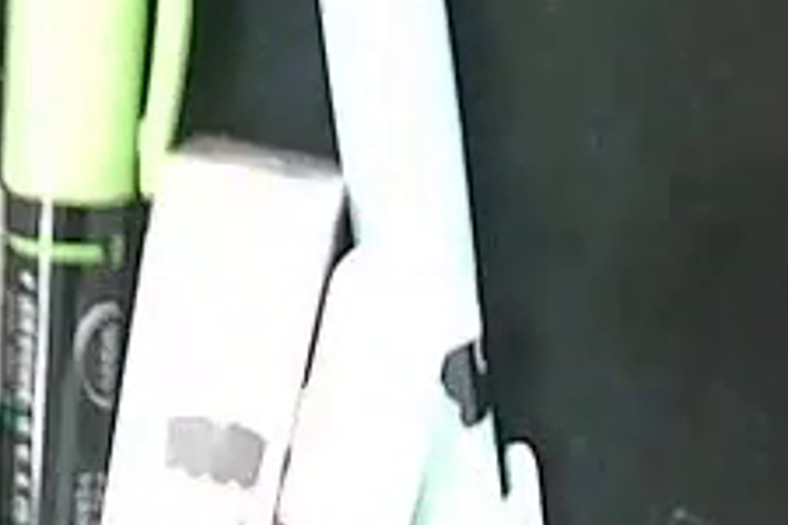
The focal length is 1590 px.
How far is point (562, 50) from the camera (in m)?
0.153
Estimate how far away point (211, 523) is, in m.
0.153
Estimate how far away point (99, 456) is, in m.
0.158
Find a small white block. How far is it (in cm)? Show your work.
Position in the image: (201, 390)
Opposite edges: (123, 383), (292, 413)
Size in the image = √((292 - 123)² + (413 - 383)²) = 172 px
Real size ≈ 1.6 cm
Depth = focal length × real size / size in the image = 1590 × 1.6 / 172 = 14.8 cm
